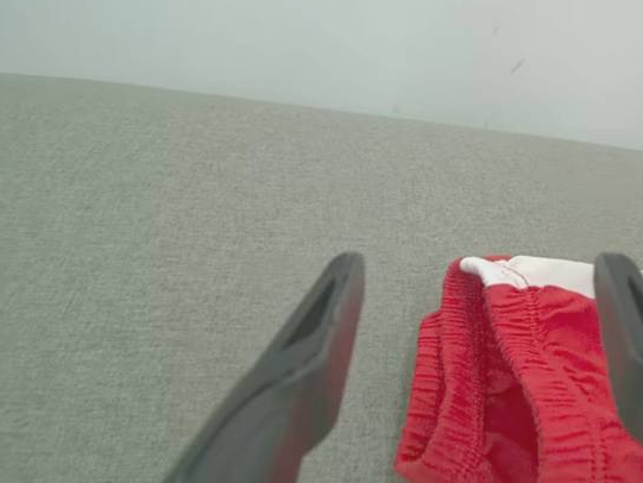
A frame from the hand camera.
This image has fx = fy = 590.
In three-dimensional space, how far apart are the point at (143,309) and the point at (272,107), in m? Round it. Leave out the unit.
0.22
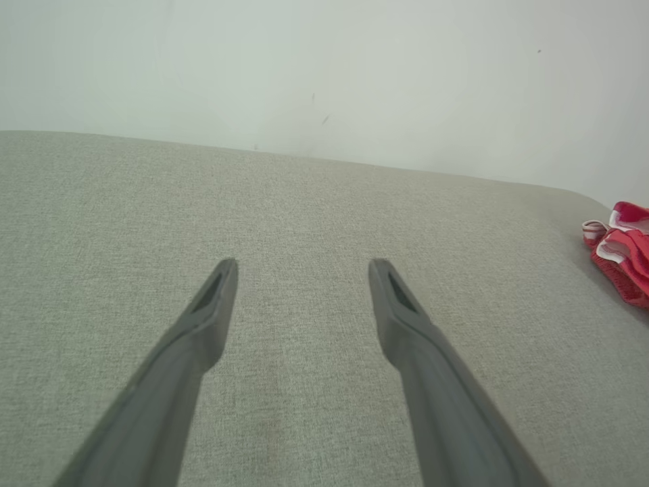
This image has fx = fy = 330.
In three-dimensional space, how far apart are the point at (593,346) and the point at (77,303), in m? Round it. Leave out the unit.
0.40
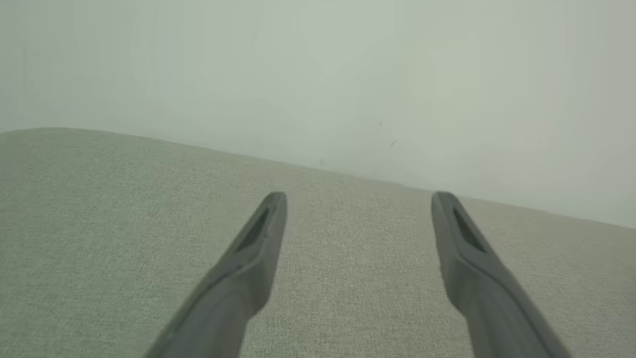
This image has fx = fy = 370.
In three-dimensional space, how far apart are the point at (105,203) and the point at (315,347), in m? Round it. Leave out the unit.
0.22
